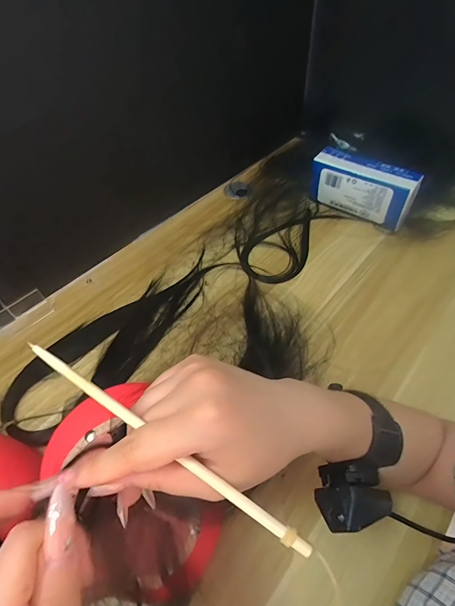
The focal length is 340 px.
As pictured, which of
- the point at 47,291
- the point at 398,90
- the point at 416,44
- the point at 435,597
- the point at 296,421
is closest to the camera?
the point at 296,421

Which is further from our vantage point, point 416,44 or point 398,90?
point 398,90

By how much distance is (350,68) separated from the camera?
0.60 m

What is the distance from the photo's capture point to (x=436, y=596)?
24.4cm

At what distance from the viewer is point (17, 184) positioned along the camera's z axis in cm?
88.6

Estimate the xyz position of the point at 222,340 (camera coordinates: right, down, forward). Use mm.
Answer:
(-7, 53, 482)

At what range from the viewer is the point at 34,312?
53.2cm

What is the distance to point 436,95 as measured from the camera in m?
0.41

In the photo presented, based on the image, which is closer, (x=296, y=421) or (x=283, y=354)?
(x=296, y=421)

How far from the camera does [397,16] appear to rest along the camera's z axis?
43.2 centimetres

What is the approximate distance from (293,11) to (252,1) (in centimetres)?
11.1

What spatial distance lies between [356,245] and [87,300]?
460mm

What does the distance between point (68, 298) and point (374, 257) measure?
509 millimetres

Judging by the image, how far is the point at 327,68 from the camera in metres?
0.69

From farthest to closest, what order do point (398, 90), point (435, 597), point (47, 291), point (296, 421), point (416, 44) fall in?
point (47, 291)
point (398, 90)
point (416, 44)
point (435, 597)
point (296, 421)

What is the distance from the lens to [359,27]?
1.797ft

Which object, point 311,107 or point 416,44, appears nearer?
point 416,44

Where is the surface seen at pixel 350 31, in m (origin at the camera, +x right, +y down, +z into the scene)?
(0.210, -0.465, 0.578)

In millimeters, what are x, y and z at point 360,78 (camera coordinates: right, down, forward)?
(232, -392, 589)

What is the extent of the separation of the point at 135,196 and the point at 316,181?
59.0 centimetres

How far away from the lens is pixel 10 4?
802 mm

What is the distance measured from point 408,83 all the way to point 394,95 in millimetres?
67

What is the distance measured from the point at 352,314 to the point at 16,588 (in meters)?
0.47
